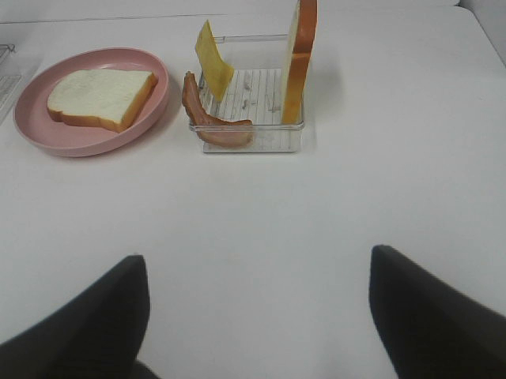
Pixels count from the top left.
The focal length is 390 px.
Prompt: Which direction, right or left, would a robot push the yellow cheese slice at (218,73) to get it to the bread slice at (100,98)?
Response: left

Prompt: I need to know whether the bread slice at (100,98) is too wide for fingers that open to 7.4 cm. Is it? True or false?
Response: True

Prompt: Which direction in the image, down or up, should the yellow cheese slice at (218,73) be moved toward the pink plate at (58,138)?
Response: down

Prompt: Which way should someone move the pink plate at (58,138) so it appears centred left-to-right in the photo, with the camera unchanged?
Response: right

